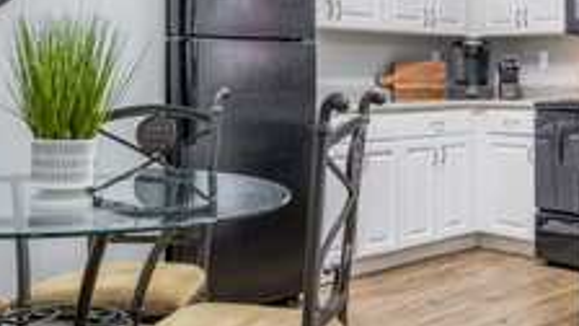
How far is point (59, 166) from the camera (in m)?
1.950
